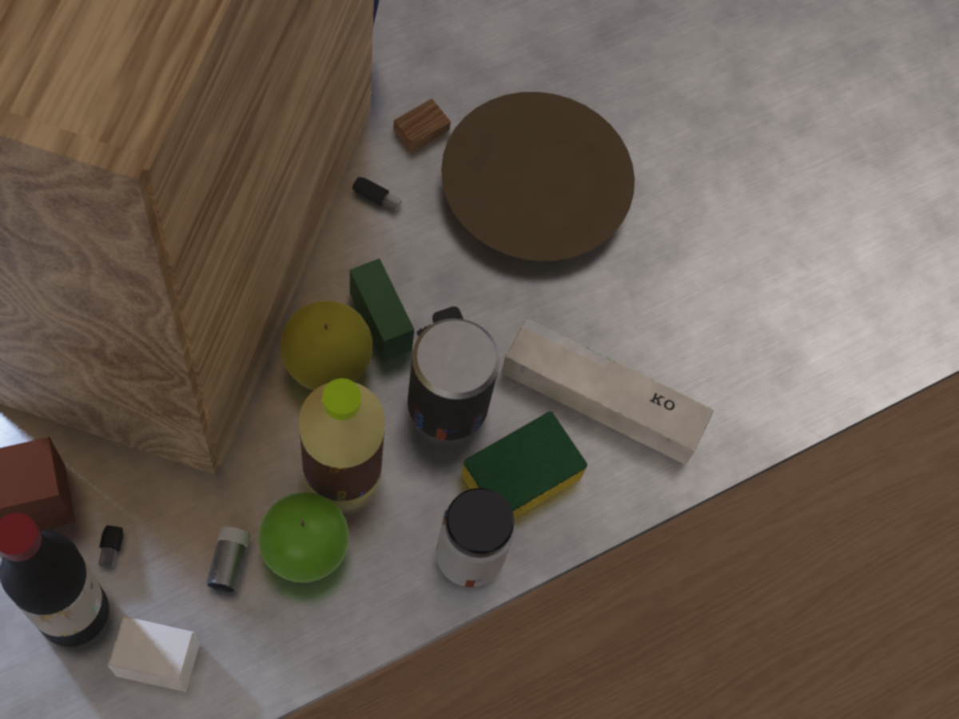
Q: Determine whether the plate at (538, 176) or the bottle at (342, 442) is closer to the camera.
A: Closer: the bottle
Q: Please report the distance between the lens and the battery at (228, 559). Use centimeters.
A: Roughly 120.7cm.
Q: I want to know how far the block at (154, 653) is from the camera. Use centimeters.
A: Roughly 114.9cm from the viewpoint.
